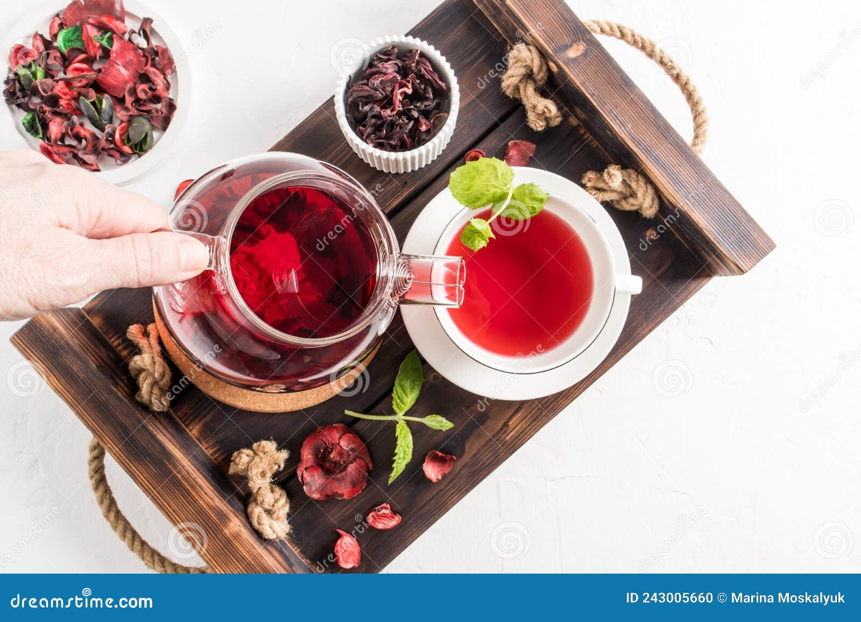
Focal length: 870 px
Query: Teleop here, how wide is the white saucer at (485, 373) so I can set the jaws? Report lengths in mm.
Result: 150 millimeters
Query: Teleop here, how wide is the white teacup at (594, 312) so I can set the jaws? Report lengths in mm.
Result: 109 millimeters
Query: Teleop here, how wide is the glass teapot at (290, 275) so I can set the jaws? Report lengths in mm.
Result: 126 millimeters
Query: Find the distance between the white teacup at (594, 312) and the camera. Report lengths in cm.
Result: 53.9 centimeters
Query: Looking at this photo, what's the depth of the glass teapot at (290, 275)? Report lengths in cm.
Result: 45.9 centimeters
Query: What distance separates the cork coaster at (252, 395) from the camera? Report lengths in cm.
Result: 59.0 centimeters
